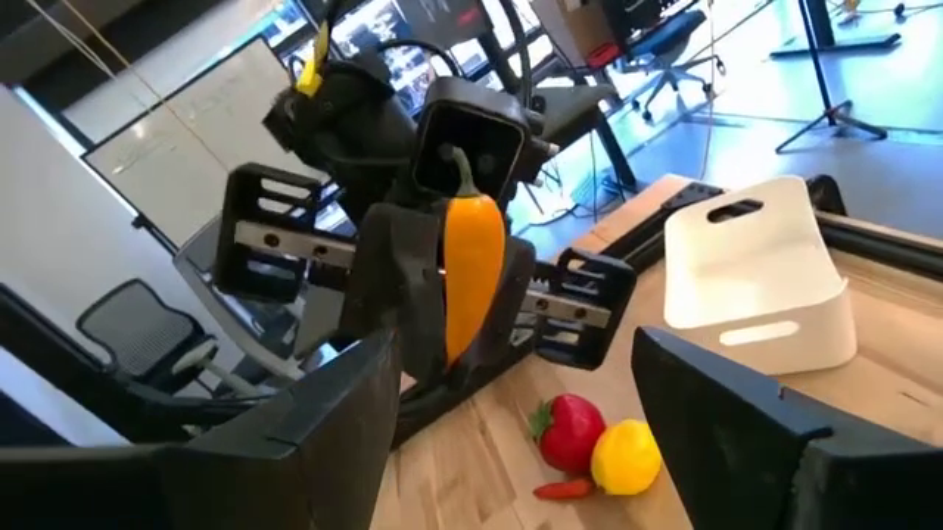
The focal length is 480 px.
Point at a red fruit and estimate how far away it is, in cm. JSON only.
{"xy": [568, 426], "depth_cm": 42.1}
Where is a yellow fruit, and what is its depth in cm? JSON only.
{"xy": [626, 455], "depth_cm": 38.5}
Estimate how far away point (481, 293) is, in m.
0.13
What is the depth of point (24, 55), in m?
2.69
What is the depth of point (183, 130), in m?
2.79
